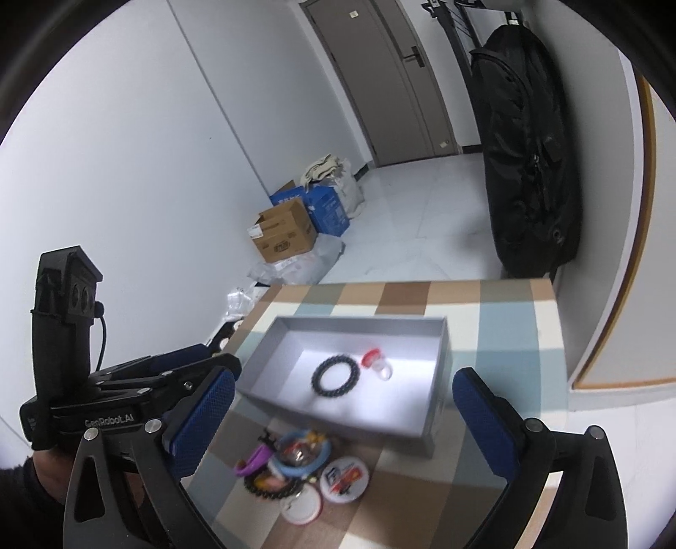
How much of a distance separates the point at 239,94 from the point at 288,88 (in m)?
0.494

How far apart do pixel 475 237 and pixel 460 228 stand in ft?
0.388

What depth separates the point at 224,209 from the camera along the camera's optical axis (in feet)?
3.808

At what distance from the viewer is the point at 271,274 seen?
121.5 centimetres

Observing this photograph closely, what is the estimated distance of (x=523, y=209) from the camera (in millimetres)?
322

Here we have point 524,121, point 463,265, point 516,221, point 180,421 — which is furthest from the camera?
point 463,265

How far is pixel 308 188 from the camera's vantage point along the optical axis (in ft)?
4.780

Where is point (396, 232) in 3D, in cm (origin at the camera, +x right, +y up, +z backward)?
(30.1, 22.0, -131.0)

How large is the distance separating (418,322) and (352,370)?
91 millimetres

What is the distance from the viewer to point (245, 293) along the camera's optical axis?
1145mm

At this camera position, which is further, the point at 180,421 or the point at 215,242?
the point at 215,242

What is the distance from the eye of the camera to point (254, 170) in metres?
1.320

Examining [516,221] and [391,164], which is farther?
[391,164]

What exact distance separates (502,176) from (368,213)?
1330 millimetres

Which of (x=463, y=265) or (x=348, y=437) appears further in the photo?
(x=463, y=265)

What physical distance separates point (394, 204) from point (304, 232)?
2.265ft

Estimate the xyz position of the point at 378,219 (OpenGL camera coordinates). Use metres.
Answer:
(0.237, 0.327, -1.500)

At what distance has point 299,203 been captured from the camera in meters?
1.229

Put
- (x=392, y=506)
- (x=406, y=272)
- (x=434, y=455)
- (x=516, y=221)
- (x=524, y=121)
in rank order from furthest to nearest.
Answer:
(x=406, y=272) → (x=516, y=221) → (x=524, y=121) → (x=434, y=455) → (x=392, y=506)

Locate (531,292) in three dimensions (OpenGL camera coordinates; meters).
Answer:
(0.212, -0.016, -0.229)

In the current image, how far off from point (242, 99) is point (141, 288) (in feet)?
3.800

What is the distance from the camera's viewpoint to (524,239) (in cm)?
34.7

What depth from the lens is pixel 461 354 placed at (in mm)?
218
